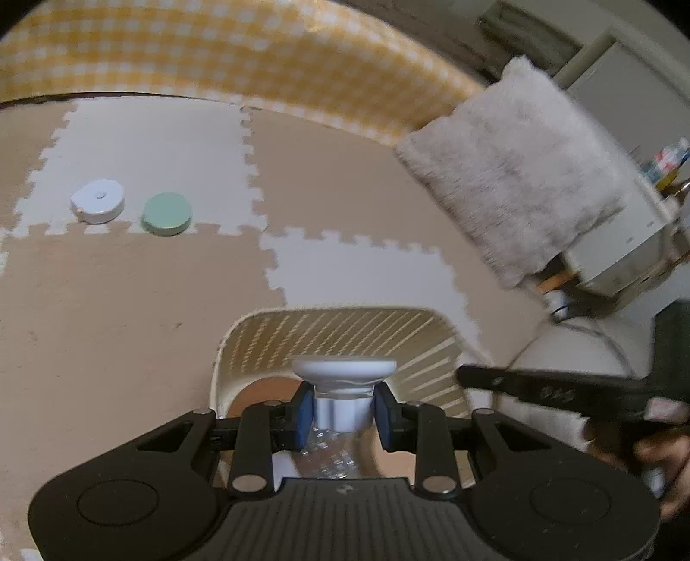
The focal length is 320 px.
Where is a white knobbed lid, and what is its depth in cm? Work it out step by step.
Position in the image: (343, 382)
Opposite edges: (343, 432), (344, 356)
Apparent size = sqrt((344 - 343)^2 + (432 - 356)^2) = 76 px
Real size: about 3.2 cm
Depth = focal length * real size / apparent size = 320 * 3.2 / 76 = 13.5 cm
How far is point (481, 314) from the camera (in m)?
0.467
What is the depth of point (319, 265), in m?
0.347
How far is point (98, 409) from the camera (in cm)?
17.7
